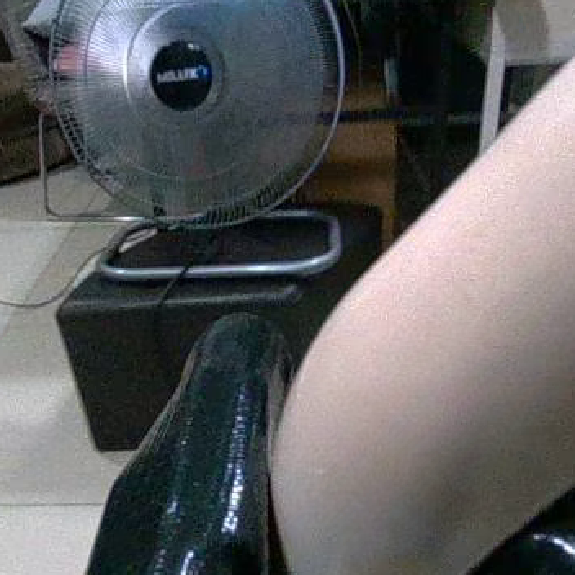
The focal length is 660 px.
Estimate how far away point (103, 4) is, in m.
0.951
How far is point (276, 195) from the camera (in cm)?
101.2
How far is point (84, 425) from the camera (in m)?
1.212
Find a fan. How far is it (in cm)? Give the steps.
Pixel: (195, 48)
Edges: (54, 91), (342, 91)
Size in the image = 342 - 54 = 288 px
Real size ≈ 43.5 cm
Distance = focal length * real size / size in the image = 660 * 43.5 / 288 = 99.7 cm
